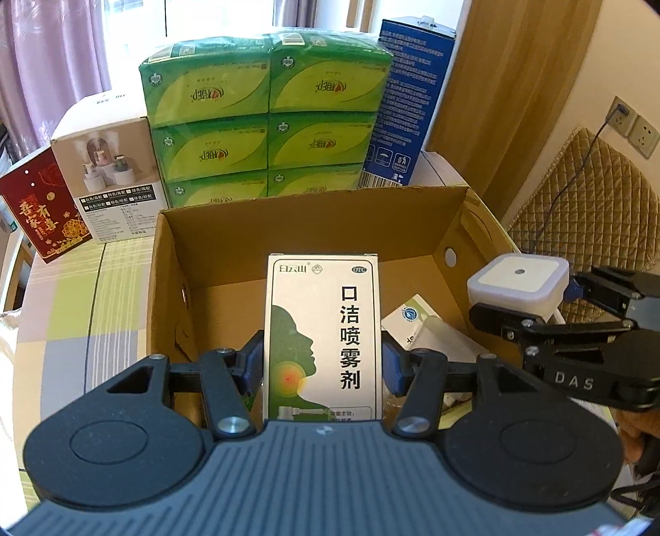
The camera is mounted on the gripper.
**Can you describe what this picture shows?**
A black gripper holds a white and green product box in front of a cardboard carton on a table with a checked cloth, with tissue packs and other boxes behind it.

**Taking the spot @ (111,173) as the closer one, how much farther is the spot at pixel (456,99), in millimeters?**
229 millimeters

**Who is nearer to the camera, the pastel checked cloth @ (74,313) or the quilted beige cushion @ (585,205)?**
the pastel checked cloth

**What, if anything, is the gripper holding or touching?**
It is holding a white and green box with Chinese writing between its jaws.

**Is the spot at pixel (163,271) further back in the scene than the open cardboard box @ (313,222)?**
no

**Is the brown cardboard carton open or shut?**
The brown cardboard carton is open at the top.

